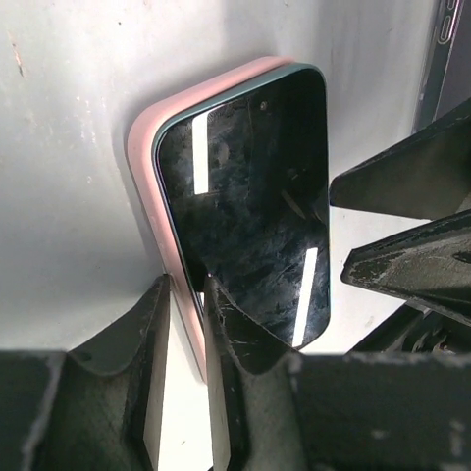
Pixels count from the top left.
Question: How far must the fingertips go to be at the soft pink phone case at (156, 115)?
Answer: 6.5 cm

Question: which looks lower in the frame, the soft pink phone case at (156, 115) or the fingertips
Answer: the fingertips

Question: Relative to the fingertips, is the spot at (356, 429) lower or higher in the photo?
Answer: lower

